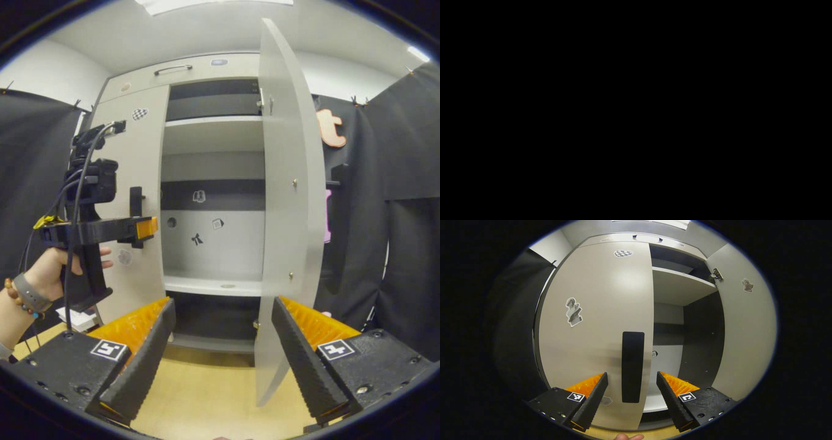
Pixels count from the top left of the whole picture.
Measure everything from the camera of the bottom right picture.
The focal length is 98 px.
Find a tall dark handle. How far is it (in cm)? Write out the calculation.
Pixel: (633, 366)
Endpoints: (621, 367), (642, 367)
Size in the image = 642 - 621 = 21 px
Actual size: about 2.9 cm
Depth = focal length * actual size / size in the image = 98 * 2.9 / 21 = 13.5 cm
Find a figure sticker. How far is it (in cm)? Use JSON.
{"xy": [574, 311], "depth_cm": 15.3}
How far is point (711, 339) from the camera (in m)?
0.274
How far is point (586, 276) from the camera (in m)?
0.157
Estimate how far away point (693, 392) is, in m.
0.066
